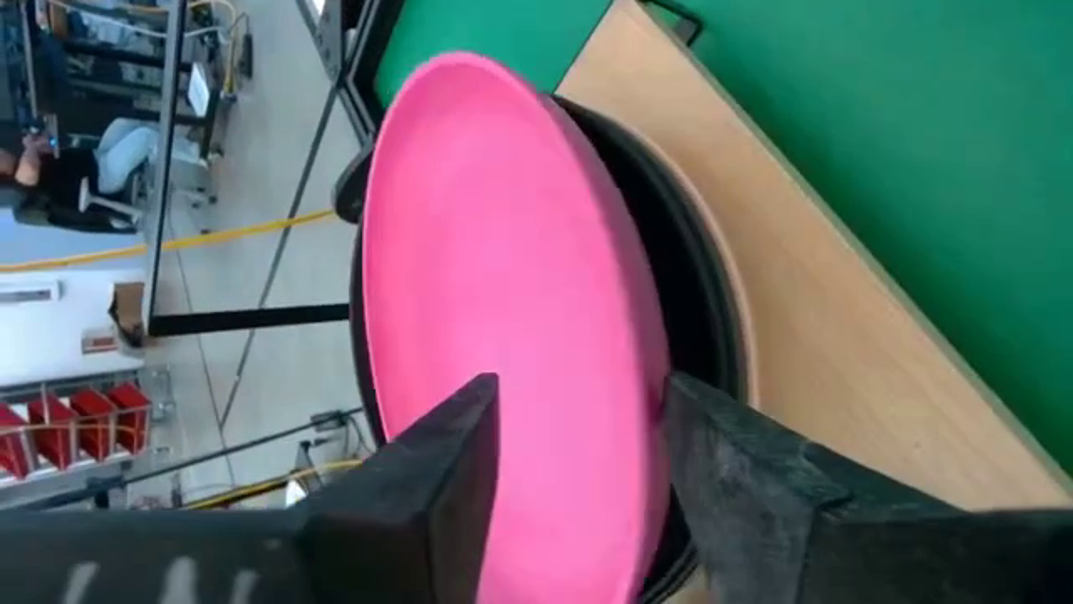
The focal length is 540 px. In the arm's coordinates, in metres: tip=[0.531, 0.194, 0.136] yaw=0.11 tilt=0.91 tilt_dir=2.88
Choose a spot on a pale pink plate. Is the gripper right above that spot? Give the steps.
Pale pink plate: at (508, 292)
Spot straight below the gripper: (792, 359)
Gap right in the image ≈ -0.067 m
Gap up in the image ≈ 0.020 m
Image right, in the arm's axes = (cos(yaw), sin(yaw)) = (cos(0.11), sin(0.11)) = (0.994, 0.110)
Image up, in the arm's axes = (-sin(yaw), cos(yaw)) = (-0.110, 0.994)
Move = gap right × image right + gap up × image up = -0.067 × (0.994, 0.110) + 0.020 × (-0.110, 0.994) = (-0.069, 0.013) m
New position = tip + move = (0.531, 0.194) + (-0.069, 0.013) = (0.462, 0.207) m
Distance to move = √((-0.069)² + 0.013²) = 0.070 m
Lined up (within 0.02 m)? 0.070 ≥ 0.02, so no
